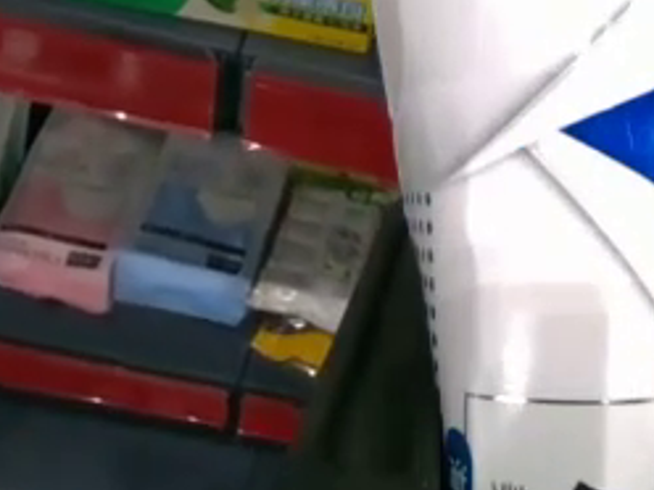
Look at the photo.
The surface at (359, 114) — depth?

The depth of the surface at (359, 114) is 41.5 cm.

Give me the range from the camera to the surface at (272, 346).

The surface at (272, 346) is at a depth of 79.4 cm.

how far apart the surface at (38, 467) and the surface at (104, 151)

The surface at (38, 467) and the surface at (104, 151) sit about 47.7 cm from each other.

